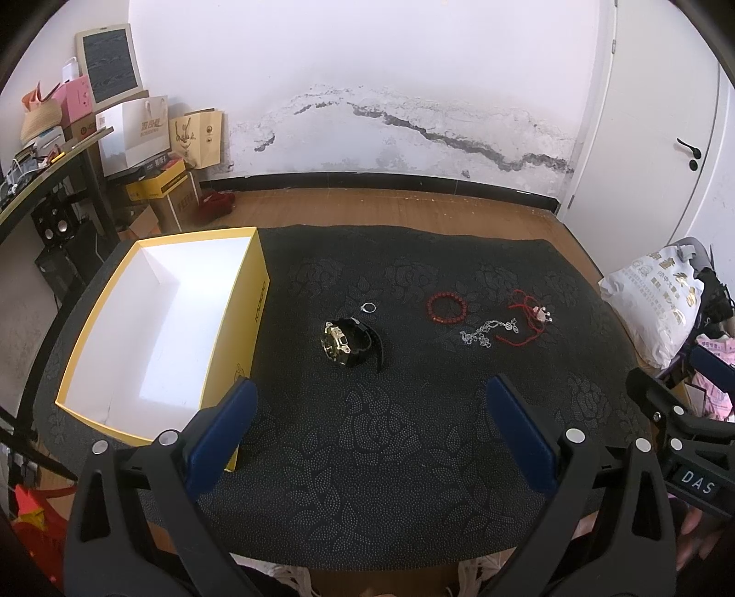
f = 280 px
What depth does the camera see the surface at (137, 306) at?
14.0 inches
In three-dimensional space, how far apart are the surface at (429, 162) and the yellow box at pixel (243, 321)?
61.1 inches
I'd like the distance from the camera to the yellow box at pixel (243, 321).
12.4 inches
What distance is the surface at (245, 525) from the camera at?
8.0 inches
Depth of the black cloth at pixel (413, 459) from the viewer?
10.8 inches
